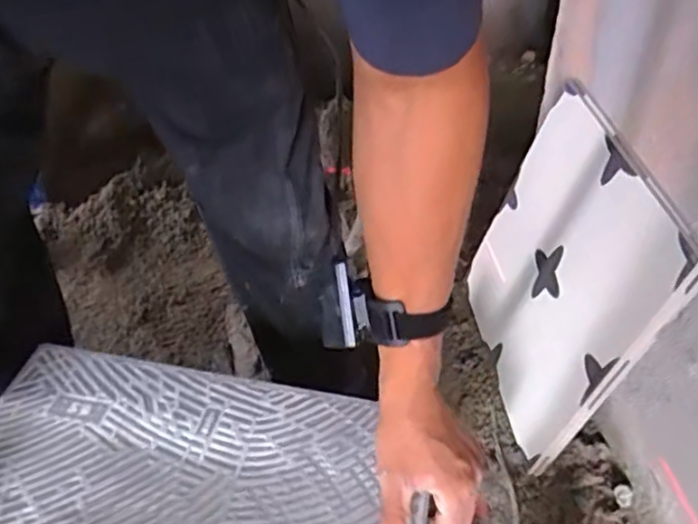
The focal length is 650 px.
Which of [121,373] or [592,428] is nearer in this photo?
[121,373]

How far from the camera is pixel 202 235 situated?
4.438 feet

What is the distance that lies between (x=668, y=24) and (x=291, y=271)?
1.583 ft

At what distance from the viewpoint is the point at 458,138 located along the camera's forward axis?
1.278 feet

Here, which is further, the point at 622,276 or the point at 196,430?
the point at 622,276

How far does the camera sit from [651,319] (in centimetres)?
72.3

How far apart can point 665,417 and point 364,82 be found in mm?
622

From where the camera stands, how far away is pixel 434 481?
18.77 inches

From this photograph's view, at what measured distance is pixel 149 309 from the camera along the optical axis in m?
1.20

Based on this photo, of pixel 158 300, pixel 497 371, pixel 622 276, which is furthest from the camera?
pixel 158 300

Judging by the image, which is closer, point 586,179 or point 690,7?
point 690,7

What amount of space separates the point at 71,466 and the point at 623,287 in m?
0.62

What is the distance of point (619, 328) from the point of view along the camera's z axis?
2.519ft

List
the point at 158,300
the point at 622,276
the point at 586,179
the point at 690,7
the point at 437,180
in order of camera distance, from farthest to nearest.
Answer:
the point at 158,300
the point at 586,179
the point at 622,276
the point at 690,7
the point at 437,180

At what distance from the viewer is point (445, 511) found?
18.68 inches

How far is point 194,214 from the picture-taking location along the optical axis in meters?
1.37

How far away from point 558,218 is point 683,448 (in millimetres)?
344

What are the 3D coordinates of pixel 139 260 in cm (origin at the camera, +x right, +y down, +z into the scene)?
(-41.9, -0.3, 130.1)

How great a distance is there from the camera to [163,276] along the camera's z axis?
1273 mm

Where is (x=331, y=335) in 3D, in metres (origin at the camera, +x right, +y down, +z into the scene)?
(-0.014, 0.058, 0.513)

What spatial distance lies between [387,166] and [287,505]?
0.28 metres

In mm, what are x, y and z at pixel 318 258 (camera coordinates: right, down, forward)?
(-30, -3, 651)

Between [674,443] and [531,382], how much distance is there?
210 mm
